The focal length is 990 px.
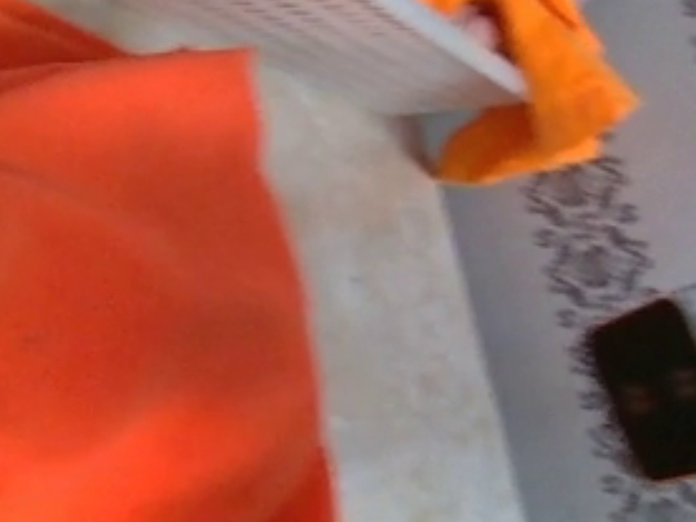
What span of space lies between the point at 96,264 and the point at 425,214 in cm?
42.3

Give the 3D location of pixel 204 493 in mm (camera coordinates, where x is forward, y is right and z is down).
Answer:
(276, -41, 66)

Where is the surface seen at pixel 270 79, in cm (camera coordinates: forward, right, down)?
(49.5, -3.9, -9.0)

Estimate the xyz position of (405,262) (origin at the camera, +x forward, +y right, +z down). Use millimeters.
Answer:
(594, 33, 1)

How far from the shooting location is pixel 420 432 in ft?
1.784

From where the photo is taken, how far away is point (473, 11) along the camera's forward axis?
0.488 metres

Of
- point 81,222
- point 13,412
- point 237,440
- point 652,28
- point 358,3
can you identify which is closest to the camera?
point 13,412

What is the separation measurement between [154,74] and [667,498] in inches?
21.04

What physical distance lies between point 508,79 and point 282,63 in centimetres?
10.6

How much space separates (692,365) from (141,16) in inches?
10.29

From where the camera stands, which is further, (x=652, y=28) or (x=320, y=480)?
(x=652, y=28)

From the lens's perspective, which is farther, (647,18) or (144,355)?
(647,18)

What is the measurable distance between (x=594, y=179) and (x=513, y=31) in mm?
255

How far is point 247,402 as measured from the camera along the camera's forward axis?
0.300 meters

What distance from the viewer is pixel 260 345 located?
1.018ft

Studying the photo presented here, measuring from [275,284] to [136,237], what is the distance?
7.5 centimetres

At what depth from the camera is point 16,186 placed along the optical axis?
222 mm

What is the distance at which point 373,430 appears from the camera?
0.492 meters

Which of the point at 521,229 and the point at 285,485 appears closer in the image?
the point at 285,485

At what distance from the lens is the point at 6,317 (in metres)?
0.210

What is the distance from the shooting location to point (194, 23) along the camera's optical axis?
408mm

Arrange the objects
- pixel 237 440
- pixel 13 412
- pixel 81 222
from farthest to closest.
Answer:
pixel 237 440
pixel 81 222
pixel 13 412

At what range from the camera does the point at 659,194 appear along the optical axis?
69.7cm
